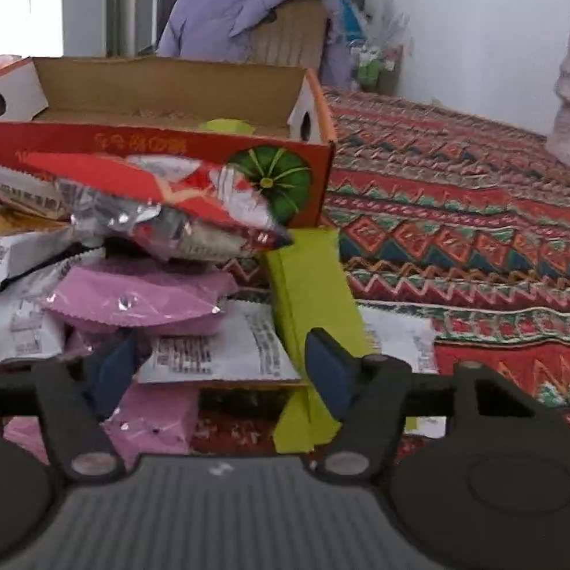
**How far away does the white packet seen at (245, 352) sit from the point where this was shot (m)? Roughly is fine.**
~0.16m

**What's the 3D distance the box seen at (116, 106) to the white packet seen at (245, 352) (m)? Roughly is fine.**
~0.40m

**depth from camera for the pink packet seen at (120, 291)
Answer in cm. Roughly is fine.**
~16cm

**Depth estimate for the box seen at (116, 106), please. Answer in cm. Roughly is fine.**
~48cm

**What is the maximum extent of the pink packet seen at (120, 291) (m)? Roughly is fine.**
~0.07m

